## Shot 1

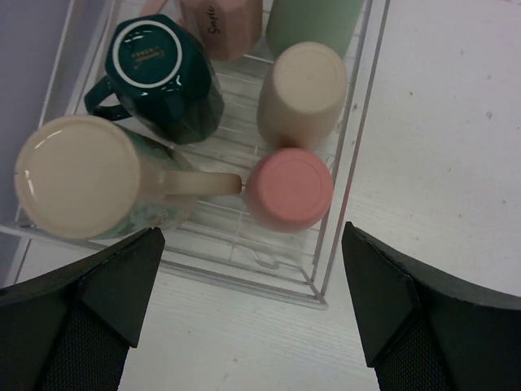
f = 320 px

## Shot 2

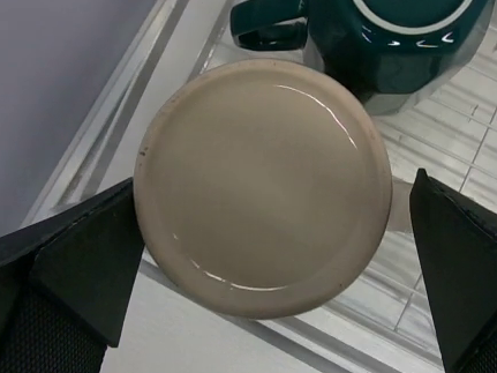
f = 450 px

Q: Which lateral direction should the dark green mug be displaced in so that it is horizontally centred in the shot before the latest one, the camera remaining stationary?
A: Right
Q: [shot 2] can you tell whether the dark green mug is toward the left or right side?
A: Right
